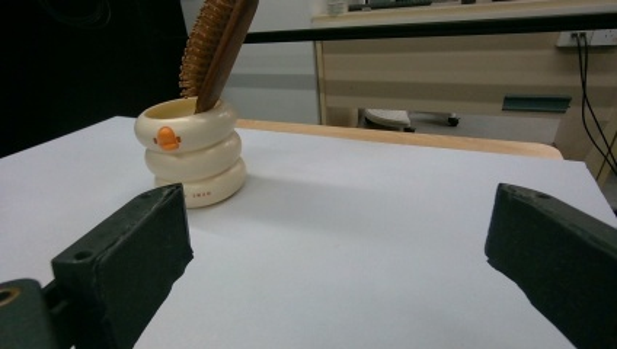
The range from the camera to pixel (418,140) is 0.495 m.
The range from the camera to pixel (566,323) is 0.069 m.
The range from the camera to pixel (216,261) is 0.266 m.
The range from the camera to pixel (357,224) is 0.292 m.
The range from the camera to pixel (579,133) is 1.204 m.
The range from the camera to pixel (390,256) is 0.252 m.
